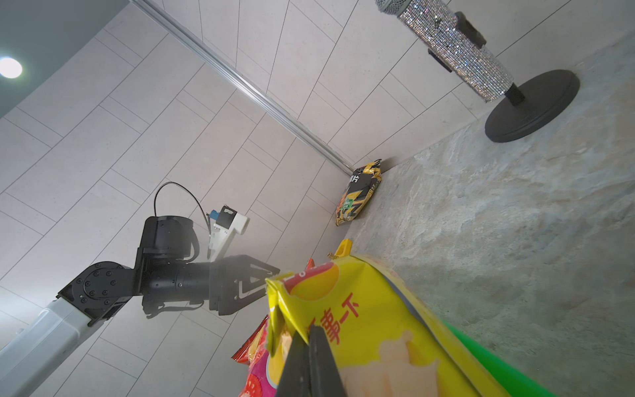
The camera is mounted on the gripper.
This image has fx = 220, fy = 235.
From the viewpoint of this photo, the spot at pixel 345,118 is 66.7 cm away.
The spot at pixel 345,118 and the spot at pixel 64,312 sit about 68.9 cm from each other.
Along the camera's viewing axis, the spot at pixel 390,111 is 57.0 cm out.
The spot at pixel 64,312 appears at a camera distance of 28.9 cm.
From the look of it, the spot at pixel 383,237 is 53.0 cm from the camera.
The camera is separated from the spot at pixel 530,234 by 25.6 cm.
